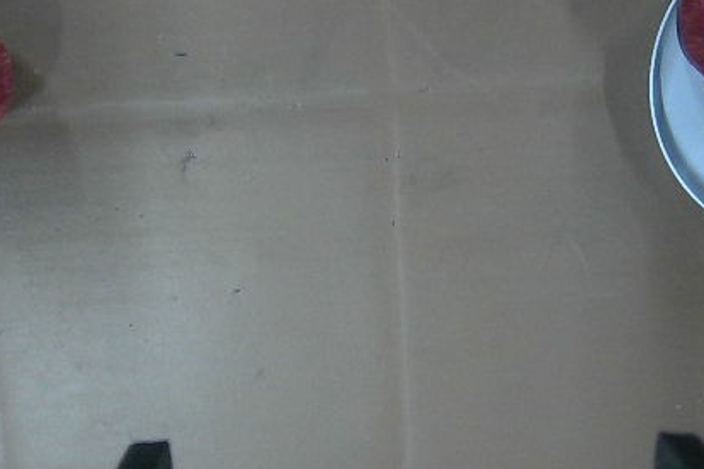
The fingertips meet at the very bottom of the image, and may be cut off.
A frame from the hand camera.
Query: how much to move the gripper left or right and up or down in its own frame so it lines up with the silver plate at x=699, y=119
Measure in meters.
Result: Move 0.182 meters right and 0.059 meters up.
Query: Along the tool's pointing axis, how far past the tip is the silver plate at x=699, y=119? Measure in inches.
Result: About 11.5 inches, forward only.
